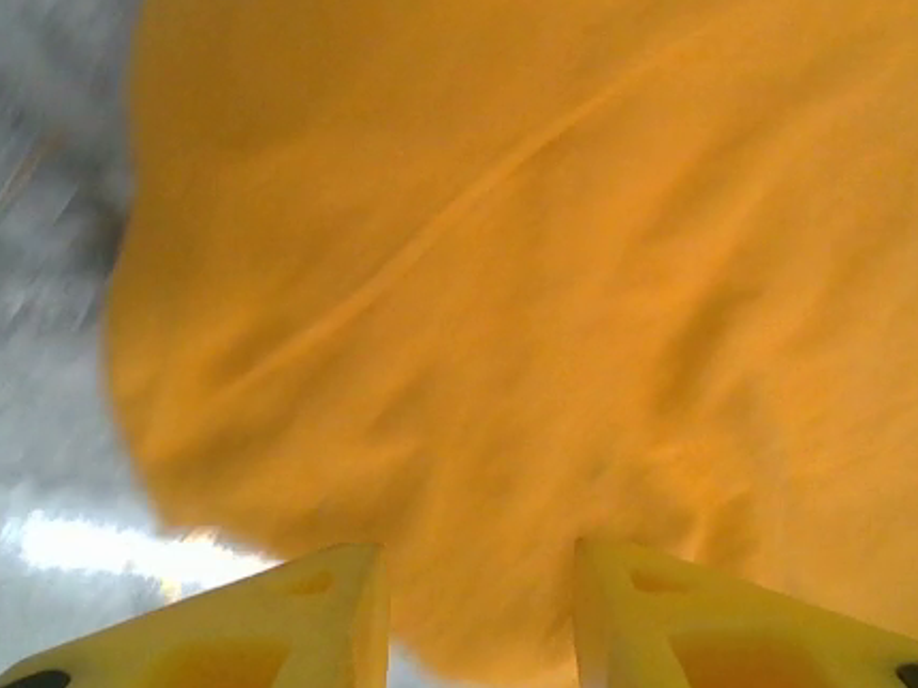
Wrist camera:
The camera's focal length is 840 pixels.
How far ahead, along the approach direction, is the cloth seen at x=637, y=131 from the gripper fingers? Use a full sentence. Along the gripper's pointing direction, the cloth lies ahead of the fingertips by 8.3 centimeters.
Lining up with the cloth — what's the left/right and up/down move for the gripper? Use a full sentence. You point straight at the cloth after moving 3.0 centimeters to the right and 2.8 centimeters up.
